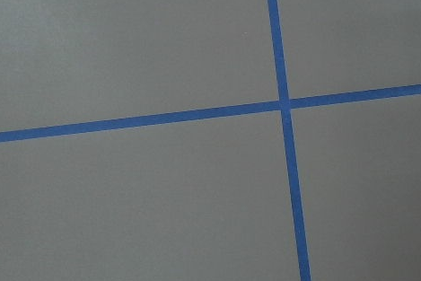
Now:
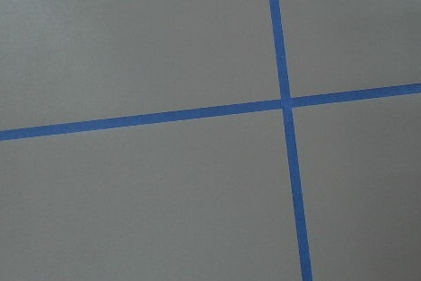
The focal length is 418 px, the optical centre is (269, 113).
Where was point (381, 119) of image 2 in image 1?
[379, 121]
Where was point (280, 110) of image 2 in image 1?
[278, 112]
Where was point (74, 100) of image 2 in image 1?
[73, 102]
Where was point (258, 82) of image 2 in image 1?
[257, 83]
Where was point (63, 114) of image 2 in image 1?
[62, 115]
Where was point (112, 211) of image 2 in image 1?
[111, 212]
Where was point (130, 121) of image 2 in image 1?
[129, 123]
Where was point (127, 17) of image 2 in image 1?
[126, 19]
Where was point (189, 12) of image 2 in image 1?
[188, 13]
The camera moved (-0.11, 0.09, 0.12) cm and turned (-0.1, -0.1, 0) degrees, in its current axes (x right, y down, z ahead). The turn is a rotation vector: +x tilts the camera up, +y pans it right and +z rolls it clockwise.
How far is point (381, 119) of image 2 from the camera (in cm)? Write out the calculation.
Same point in image 1: (379, 121)
Lens distortion: small
Corrected for the turn = (379, 121) rotated by (0.1, 0.1, 0) degrees = (380, 120)
Parallax in x = 380 − 381 = -1 px, too small to triangulate
Depth by eye ≈ 42.3 cm
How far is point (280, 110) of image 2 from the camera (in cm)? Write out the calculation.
Same point in image 1: (278, 112)
Lens distortion: small
Corrected for the turn = (278, 112) rotated by (0.1, 0.1, 0) degrees = (279, 111)
Parallax in x = 279 − 280 = -1 px, too small to triangulate
Depth by eye ≈ 42.6 cm
